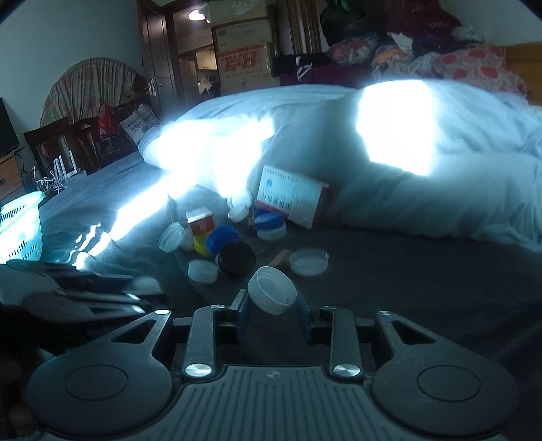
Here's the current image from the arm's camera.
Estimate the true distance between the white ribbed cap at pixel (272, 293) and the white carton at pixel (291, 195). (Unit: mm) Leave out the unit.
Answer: 232
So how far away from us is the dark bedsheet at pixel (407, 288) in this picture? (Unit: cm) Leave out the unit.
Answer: 21.3
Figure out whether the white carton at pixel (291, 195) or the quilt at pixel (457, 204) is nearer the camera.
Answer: quilt
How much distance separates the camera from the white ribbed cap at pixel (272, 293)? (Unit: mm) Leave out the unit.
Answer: 133
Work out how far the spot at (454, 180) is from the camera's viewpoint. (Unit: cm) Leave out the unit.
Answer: 23.6
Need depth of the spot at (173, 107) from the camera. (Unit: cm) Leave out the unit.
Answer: 230.6
